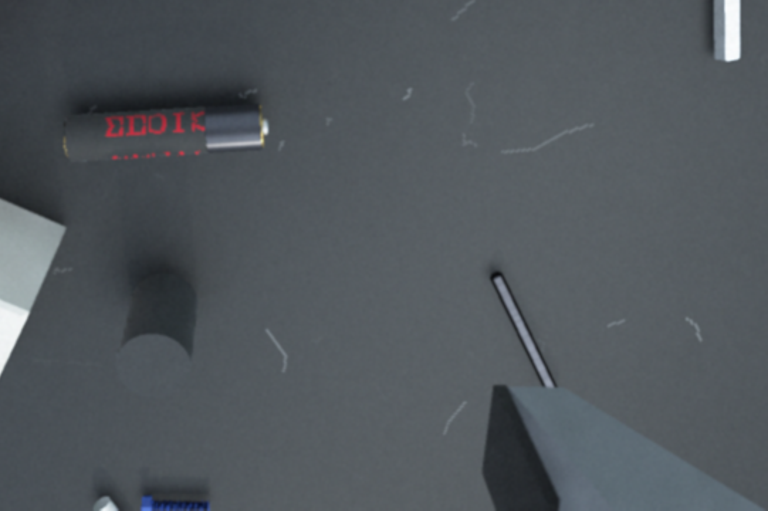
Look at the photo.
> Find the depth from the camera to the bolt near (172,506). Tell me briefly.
Looks like 25.1 centimeters.
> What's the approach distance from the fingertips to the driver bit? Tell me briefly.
The driver bit is 10.2 centimeters ahead.
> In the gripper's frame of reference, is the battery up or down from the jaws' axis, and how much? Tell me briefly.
I'd say 0.8 centimeters up.
